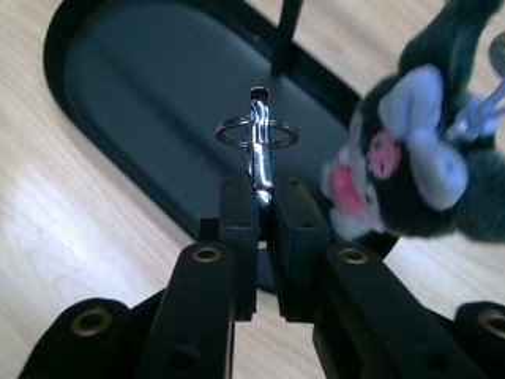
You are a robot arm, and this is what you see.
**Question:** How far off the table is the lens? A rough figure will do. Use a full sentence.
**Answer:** The camera is 258 mm above the table.

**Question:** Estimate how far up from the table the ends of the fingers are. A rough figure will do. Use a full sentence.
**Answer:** The tool tip's height over the table is 146 mm.

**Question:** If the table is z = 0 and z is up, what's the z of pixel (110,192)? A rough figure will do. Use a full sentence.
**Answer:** Pixel (110,192) is 0 mm above the table.

